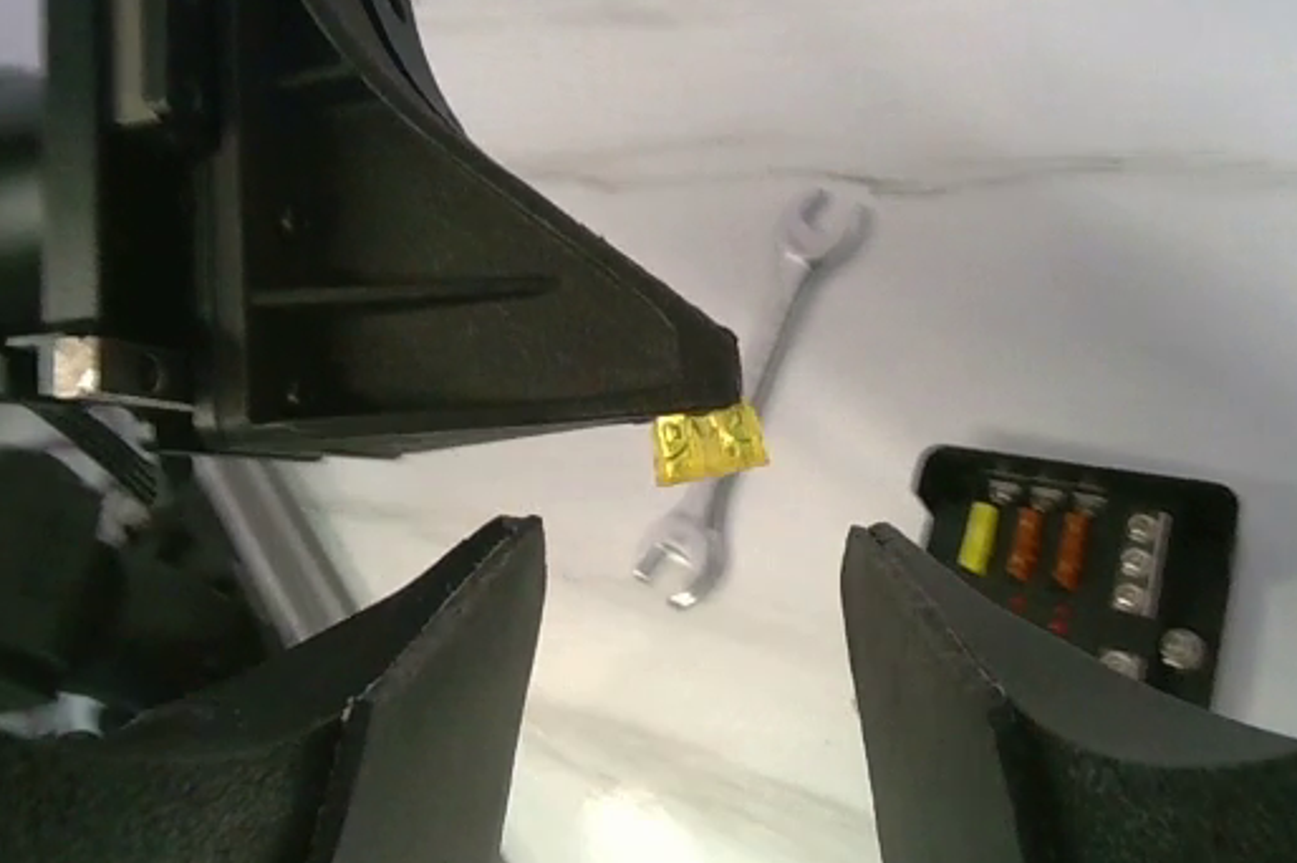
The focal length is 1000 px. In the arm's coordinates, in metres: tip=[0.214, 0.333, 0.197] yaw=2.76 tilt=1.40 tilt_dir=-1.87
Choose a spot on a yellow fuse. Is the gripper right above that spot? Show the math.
Yellow fuse: pixel (717, 442)
Going straight down, the gripper lands at: (969, 748)
Error right in the picture ≈ 0.004 m
Error up in the picture ≈ 0.020 m
Picture right, in the arm's axes = (cos(yaw), sin(yaw)) = (cos(2.76), sin(2.76)) = (-0.928, 0.372)
Picture up, in the arm's axes = (-sin(yaw), cos(yaw)) = (-0.372, -0.928)
Move = error right · picture right + error up · picture up = 0.004 · (-0.928, 0.372) + 0.020 · (-0.372, -0.928) = (-0.011, -0.017) m
Goal = tip + move = (0.214, 0.333) + (-0.011, -0.017) = (0.203, 0.316) m
Distance to move = √((-0.011)² + (-0.017)²) = 0.02025 m
Lined up (within 0.02 m)? 0.02025 ≥ 0.02, so no
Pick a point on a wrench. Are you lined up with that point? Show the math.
Wrench: pixel (818, 238)
Going straight down, the gripper lands at: (969, 748)
Error right in the picture ≈ -0.032 m
Error up in the picture ≈ 0.194 m
Picture right, in the arm's axes = (cos(yaw), sin(yaw)) = (cos(2.76), sin(2.76)) = (-0.928, 0.372)
Picture up, in the arm's axes = (-sin(yaw), cos(yaw)) = (-0.372, -0.928)
Move = error right · picture right + error up · picture up = -0.032 · (-0.928, 0.372) + 0.194 · (-0.372, -0.928) = (-0.042, -0.192) m
Goal = tip + move = (0.214, 0.333) + (-0.042, -0.192) = (0.172, 0.141) m
Distance to move = √((-0.042)² + (-0.192)²) = 0.197 m
Lined up (within 0.02 m)? 0.197 ≥ 0.02, so no
